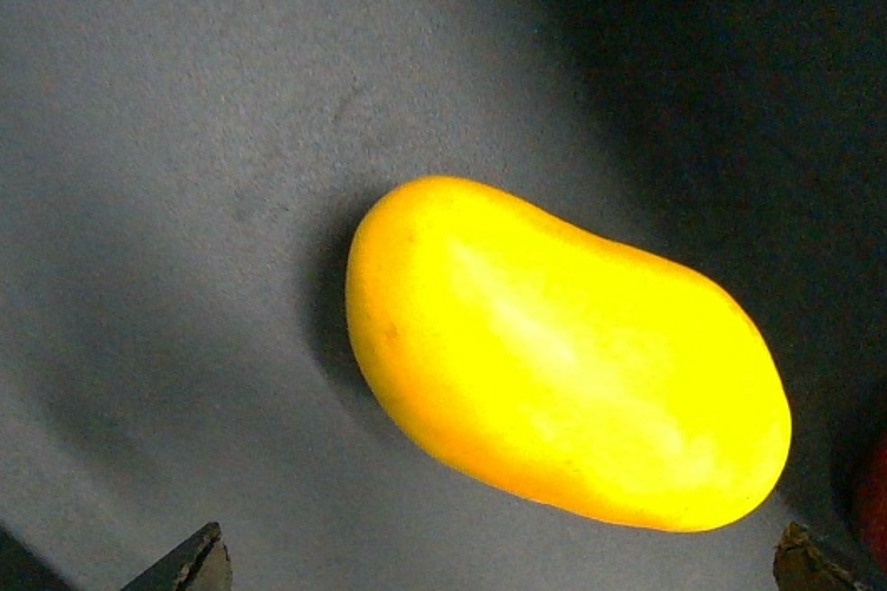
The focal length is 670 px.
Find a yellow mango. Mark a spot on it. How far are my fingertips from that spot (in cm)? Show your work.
Where the fingertips would meet: at (486, 541), depth ≈ 10.0 cm
Yellow mango: at (576, 370), depth ≈ 12.0 cm
Forward = object depth − fingertip depth = 12.0 − 10.0 = 2.0 cm
Right of the fingertips ≈ 1.8 cm
Down from the fingertips ≈ -2.6 cm
Straight-line distance = √(forward² + right² + down²) = √(2.0² + 1.8² + (-2.6)²) = 3.7 cm
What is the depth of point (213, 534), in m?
0.094
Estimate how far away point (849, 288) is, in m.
0.202
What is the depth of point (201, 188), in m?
0.137
